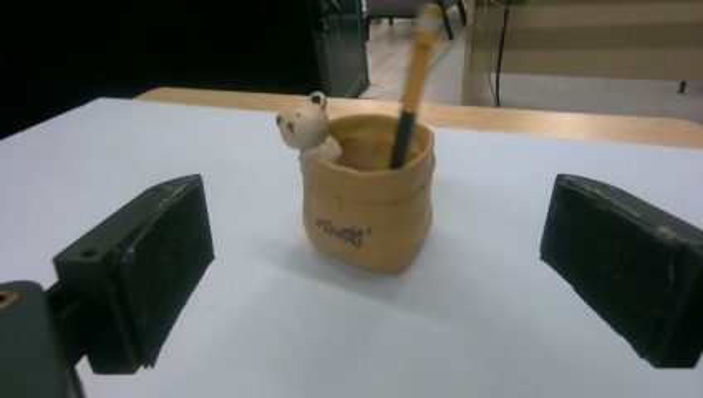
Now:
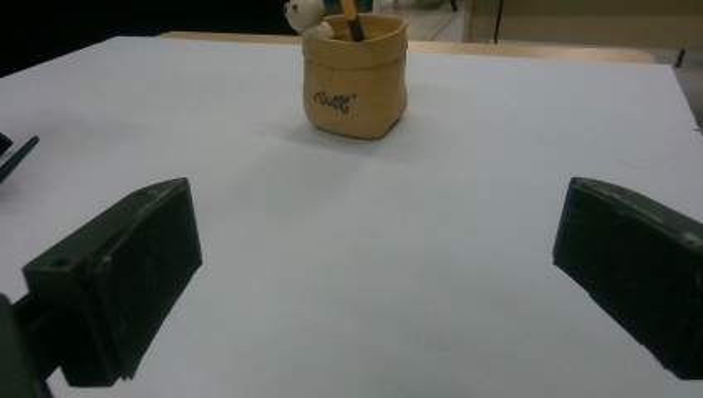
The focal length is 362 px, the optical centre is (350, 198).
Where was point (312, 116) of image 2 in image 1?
[315, 240]
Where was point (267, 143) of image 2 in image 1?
[260, 274]
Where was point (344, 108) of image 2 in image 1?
[355, 242]
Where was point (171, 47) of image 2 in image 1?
[157, 114]
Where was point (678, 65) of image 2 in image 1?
[682, 91]
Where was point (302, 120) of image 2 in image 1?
[303, 237]
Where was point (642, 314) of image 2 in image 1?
on the gripper
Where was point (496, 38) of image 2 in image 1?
[498, 73]
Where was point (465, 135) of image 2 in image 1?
[509, 268]
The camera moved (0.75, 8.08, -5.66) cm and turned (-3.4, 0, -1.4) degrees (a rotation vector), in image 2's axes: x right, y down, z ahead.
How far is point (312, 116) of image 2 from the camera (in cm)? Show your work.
In image 1: (315, 240)
Lens distortion: small
Corrected for the turn = (315, 240) rotated by (3.4, 0, 1.4) degrees = (314, 217)
Shift in y = 217 - 116 = 101 px
Pixels from centre = 217 - 198 = 19 px
Depth = (focal length * move down - pixels from centre * move ahead) / shift = (362 * 8.08 - 19 * (-5.66)) / 101 = (2924.96 - (-107.54)) / 101 = 3032.5 / 101 = 30.0 cm
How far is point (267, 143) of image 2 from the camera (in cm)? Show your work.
In image 1: (260, 274)
Lens distortion: small
Corrected for the turn = (260, 274) rotated by (3.4, 0, 1.4) degrees = (259, 250)
Shift in y = 250 - 143 = 107 px
Pixels from centre = 250 - 198 = 52 px
Depth = (focal length * move down - pixels from centre * move ahead) / shift = (362 * 8.08 - 52 * (-5.66)) / 107 = (2924.96 - (-294.32)) / 107 = 3219.28 / 107 = 30.1 cm
